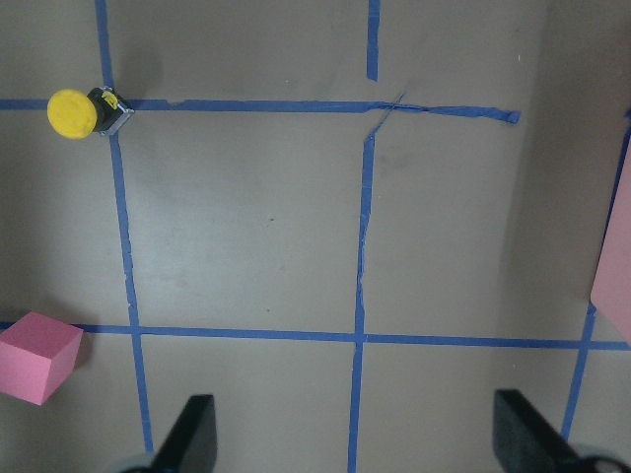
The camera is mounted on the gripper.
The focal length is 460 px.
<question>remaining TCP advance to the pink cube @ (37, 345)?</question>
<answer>289 millimetres ahead.</answer>
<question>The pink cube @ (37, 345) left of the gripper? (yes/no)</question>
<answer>yes</answer>
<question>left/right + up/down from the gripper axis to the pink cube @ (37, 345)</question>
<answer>It's 296 millimetres to the left and 81 millimetres down in the gripper's frame.</answer>
